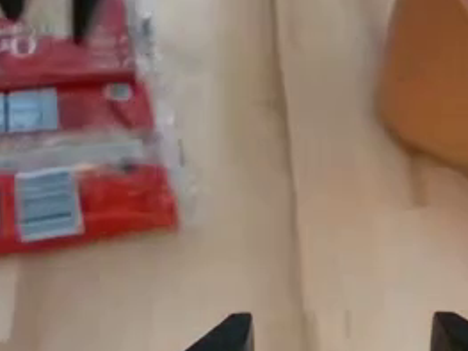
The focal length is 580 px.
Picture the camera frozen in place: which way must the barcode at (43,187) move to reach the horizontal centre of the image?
Right
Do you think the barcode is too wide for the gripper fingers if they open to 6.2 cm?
No
